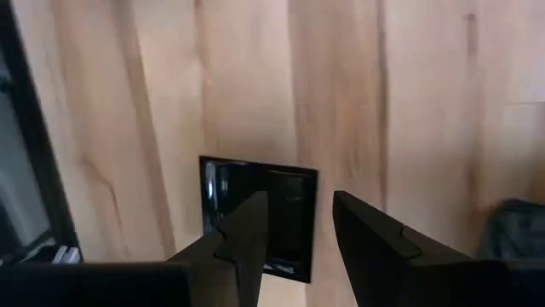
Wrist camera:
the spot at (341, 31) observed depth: 0.122m
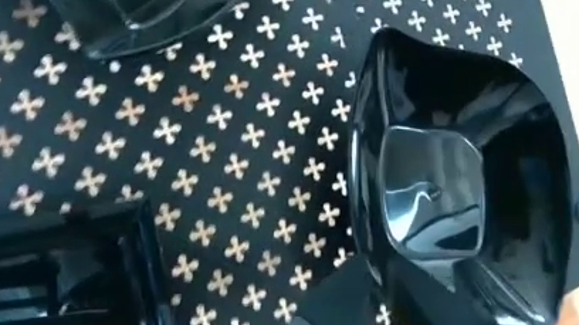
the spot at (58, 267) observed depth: 0.121m
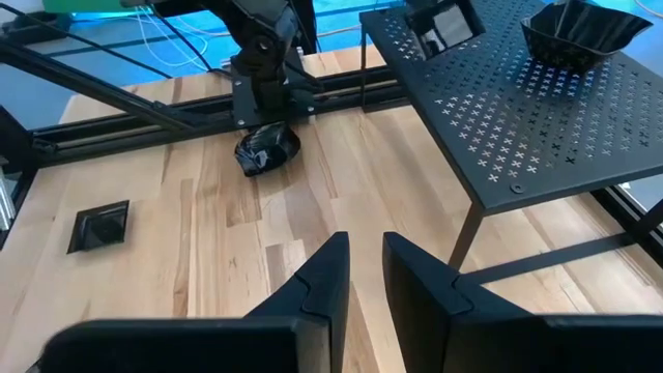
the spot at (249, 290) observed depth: 0.360m
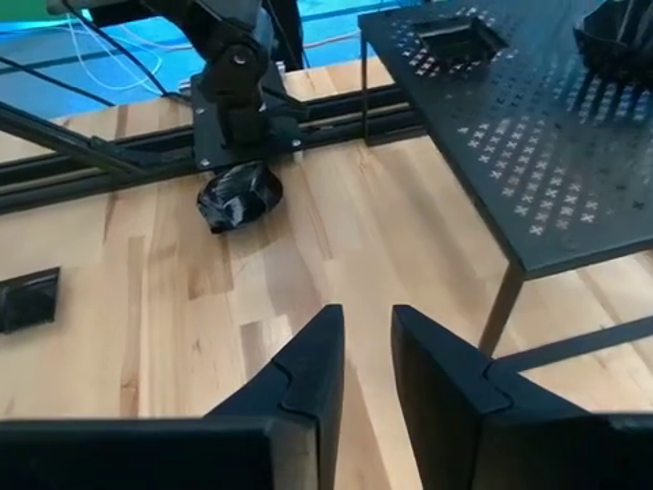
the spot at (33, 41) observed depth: 2.643m
